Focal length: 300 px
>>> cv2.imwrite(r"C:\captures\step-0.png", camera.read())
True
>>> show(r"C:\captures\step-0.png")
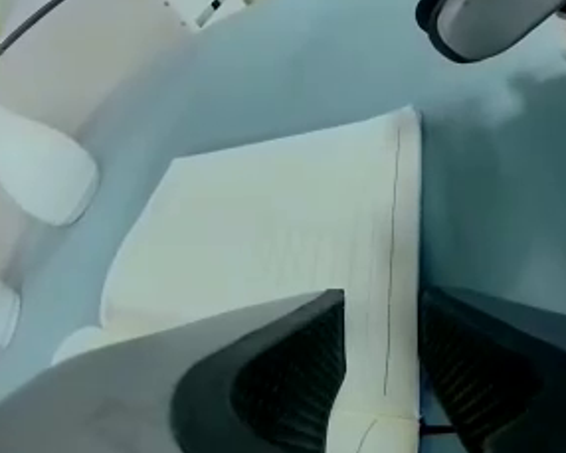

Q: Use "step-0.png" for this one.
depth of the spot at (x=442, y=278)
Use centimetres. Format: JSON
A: {"answer_cm": 11.0}
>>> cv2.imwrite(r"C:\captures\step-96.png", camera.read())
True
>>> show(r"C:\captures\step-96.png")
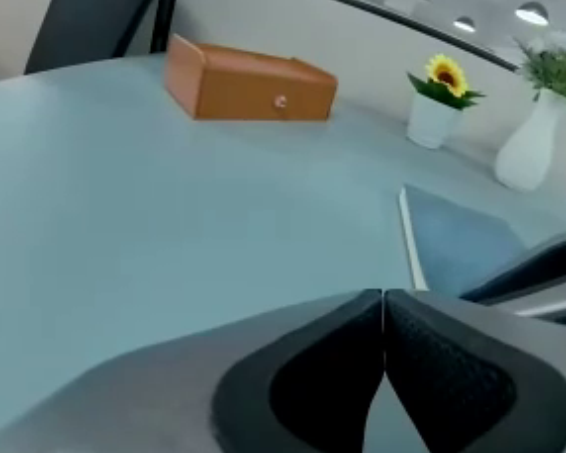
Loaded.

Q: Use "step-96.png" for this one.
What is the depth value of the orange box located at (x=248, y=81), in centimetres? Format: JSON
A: {"answer_cm": 37.3}
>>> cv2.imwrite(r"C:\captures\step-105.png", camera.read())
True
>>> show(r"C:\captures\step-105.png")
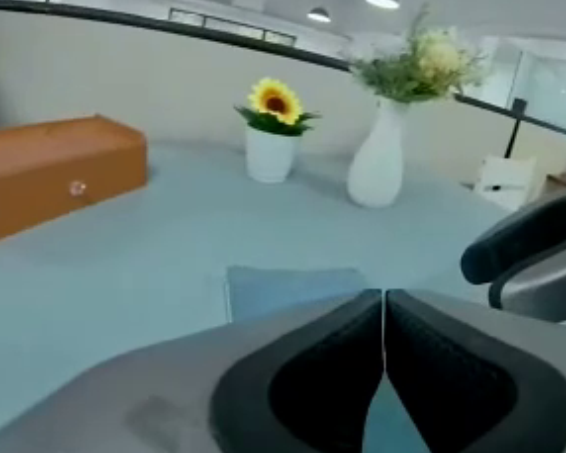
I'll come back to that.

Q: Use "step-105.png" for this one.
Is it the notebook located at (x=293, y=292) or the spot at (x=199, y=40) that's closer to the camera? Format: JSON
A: {"answer": "notebook located at (x=293, y=292)"}
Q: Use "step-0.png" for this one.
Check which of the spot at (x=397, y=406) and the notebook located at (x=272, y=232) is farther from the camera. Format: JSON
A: {"answer": "notebook located at (x=272, y=232)"}
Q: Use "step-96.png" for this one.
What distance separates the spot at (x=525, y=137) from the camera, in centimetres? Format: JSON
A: {"answer_cm": 40.1}
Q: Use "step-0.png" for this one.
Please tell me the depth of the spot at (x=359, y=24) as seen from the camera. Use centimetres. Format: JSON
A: {"answer_cm": 23.1}
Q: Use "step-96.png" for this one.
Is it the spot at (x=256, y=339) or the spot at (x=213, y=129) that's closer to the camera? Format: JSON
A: {"answer": "spot at (x=256, y=339)"}
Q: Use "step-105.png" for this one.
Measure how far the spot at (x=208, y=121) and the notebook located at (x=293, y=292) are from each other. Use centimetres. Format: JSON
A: {"answer_cm": 52.2}
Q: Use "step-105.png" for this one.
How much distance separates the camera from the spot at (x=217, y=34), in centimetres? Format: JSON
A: {"answer_cm": 60.9}
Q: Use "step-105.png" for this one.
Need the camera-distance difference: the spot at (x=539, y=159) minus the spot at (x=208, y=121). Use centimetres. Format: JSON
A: {"answer_cm": 45.8}
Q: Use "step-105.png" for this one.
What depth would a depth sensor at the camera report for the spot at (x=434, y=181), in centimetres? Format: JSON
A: {"answer_cm": 74.0}
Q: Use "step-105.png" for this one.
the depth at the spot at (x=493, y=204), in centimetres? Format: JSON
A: {"answer_cm": 64.2}
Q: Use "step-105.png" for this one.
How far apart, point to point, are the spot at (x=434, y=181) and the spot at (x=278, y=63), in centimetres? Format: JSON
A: {"answer_cm": 51.8}
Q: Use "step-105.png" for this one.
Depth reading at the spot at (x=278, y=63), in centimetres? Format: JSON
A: {"answer_cm": 65.1}
